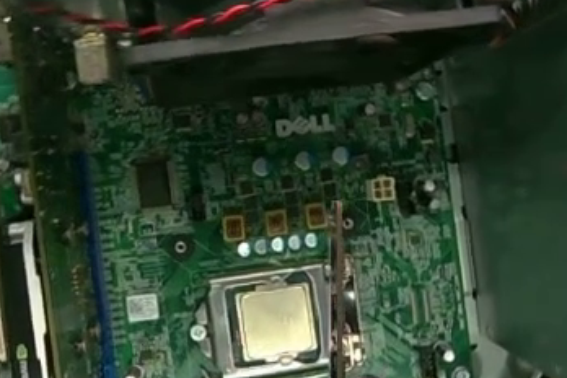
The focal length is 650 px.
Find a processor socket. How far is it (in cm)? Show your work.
Pixel: (266, 320)
Opposite edges: (259, 273), (272, 375)
Size in pixels = √((272 − 259)² + (375 − 273)²) = 103 px
Real size ≈ 4.5 cm
Distance from the camera = focal length × real size / size in pixels = 650 × 4.5 / 103 = 28.4 cm
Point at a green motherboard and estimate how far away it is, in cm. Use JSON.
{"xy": [158, 235], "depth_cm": 28.3}
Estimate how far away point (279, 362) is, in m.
0.28
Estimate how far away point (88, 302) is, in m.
0.25
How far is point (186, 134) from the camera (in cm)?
28.6
